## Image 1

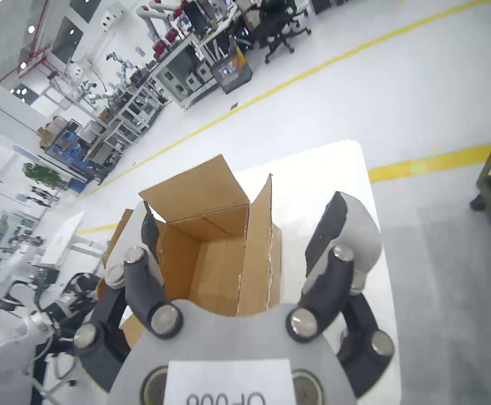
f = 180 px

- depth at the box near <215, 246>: 594mm
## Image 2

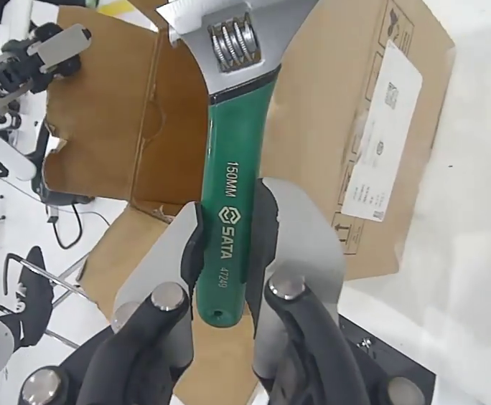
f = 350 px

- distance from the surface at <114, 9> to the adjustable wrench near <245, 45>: 2928mm
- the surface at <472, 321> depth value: 313mm
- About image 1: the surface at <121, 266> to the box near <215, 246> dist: 527mm
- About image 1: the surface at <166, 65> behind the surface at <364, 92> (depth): 1913mm
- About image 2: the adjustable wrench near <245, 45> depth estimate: 111mm
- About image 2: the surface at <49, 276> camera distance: 1681mm
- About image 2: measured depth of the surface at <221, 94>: 115mm
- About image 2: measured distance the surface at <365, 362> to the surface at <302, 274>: 26mm
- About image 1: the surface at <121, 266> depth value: 83mm
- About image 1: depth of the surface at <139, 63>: 4971mm
